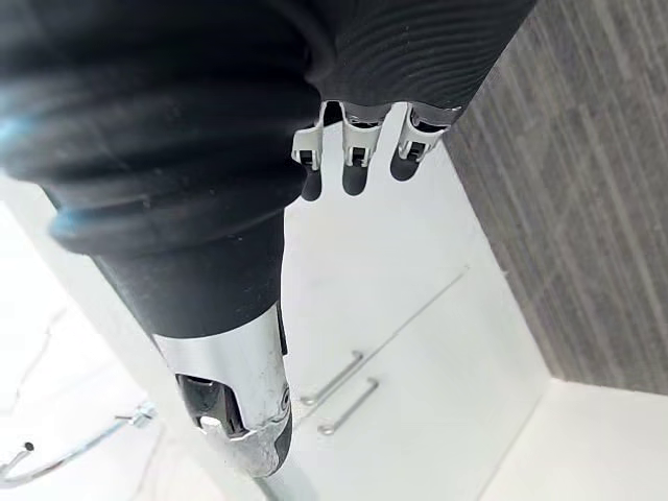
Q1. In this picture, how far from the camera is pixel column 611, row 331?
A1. 25.0 in.

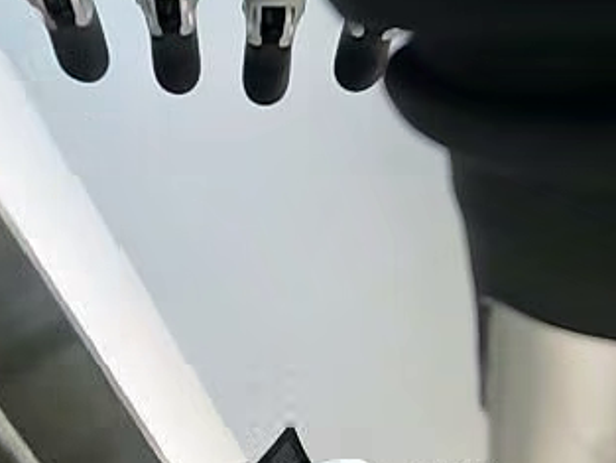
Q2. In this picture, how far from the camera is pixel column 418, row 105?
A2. 2.9 in.

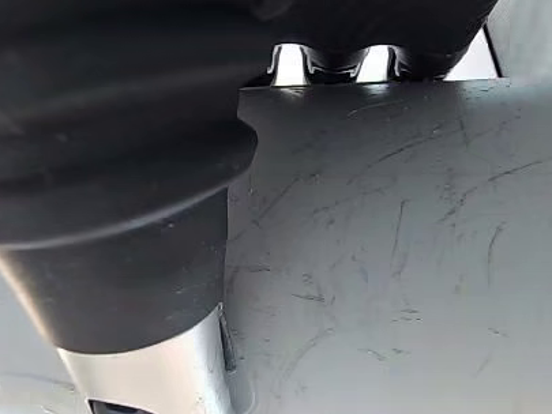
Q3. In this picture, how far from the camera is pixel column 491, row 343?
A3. 2.7 in.

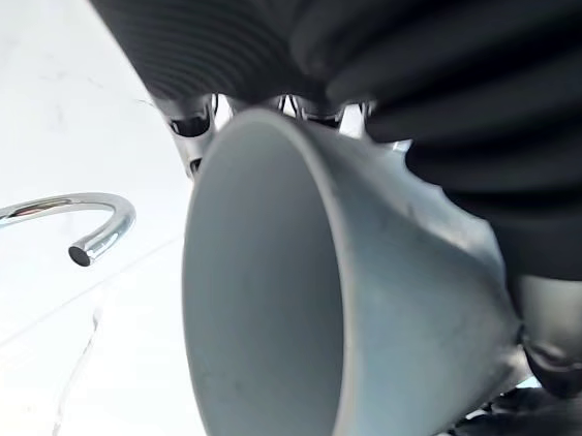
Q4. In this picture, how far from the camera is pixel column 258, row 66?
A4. 3.1 in.

